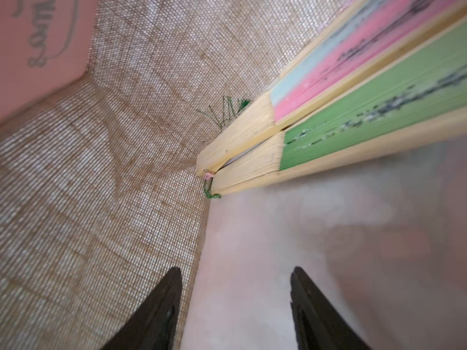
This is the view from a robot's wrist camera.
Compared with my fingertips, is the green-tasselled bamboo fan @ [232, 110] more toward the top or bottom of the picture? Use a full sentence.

The green-tasselled bamboo fan @ [232, 110] is closer to the top edge than the fingertips.

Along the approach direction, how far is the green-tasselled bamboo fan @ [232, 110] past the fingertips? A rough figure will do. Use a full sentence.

The approach-axis offset between the TCP and the green-tasselled bamboo fan @ [232, 110] is 0.14 metres.

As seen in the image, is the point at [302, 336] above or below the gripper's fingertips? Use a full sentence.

In the image, the point at [302, 336] is below the gripper's fingertips.

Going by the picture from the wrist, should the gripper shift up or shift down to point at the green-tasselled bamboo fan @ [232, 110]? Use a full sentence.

To aim directly at the green-tasselled bamboo fan @ [232, 110], the end effector must shift, in its own camera frame, up.

